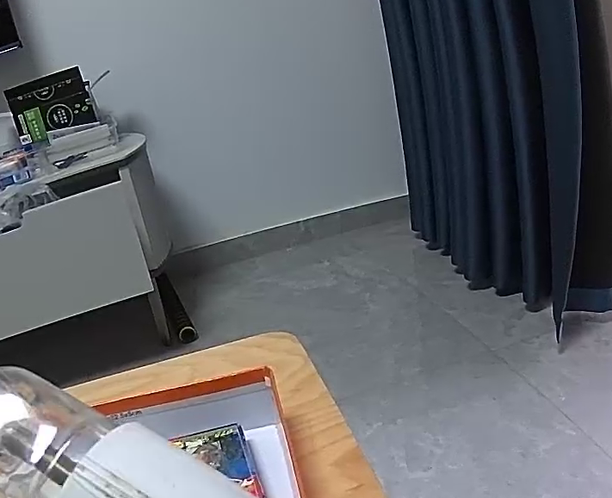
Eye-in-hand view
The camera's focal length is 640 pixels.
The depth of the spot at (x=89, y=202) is 46.4 in.
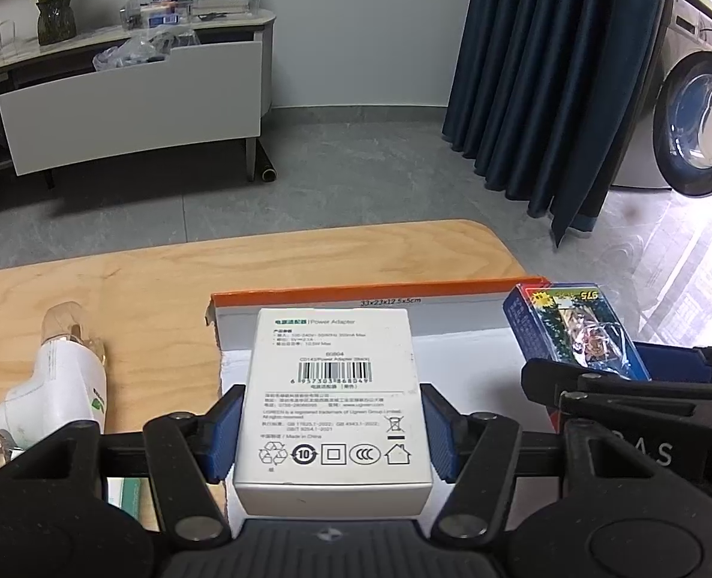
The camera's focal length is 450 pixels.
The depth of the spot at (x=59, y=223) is 33.8 in.
